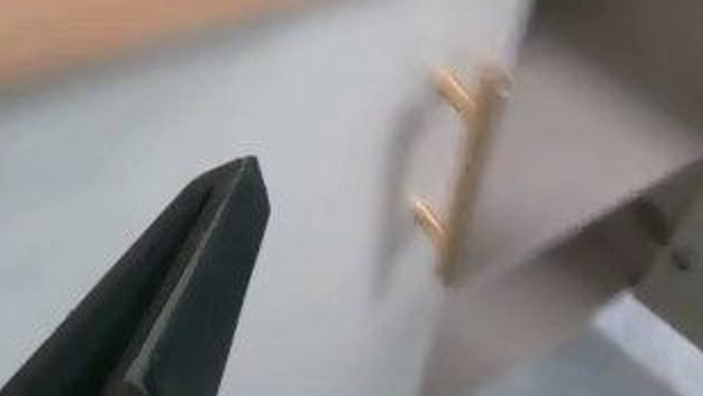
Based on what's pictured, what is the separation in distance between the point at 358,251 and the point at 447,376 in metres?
0.357

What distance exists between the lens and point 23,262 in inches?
9.76

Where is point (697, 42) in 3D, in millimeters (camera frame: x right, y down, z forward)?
(299, -136, 599)

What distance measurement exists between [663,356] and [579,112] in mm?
556

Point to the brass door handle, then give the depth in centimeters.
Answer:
[472,174], 32.7 centimeters

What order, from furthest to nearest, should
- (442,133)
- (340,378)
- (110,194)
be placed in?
1. (340,378)
2. (442,133)
3. (110,194)

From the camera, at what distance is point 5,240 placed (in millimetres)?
238

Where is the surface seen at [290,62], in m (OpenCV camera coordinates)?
(-0.019, -0.045, 0.252)

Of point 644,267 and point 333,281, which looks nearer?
point 333,281

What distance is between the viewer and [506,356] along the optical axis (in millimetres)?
698

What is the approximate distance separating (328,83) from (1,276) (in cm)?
12.0

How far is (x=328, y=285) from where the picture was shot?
0.373 metres

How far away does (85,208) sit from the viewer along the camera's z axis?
0.247 metres

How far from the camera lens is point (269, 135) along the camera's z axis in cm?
27.1

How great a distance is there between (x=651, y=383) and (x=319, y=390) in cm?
65.4

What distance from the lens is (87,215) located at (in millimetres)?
250

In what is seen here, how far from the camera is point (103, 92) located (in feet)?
0.725

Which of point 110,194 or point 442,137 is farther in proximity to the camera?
point 442,137
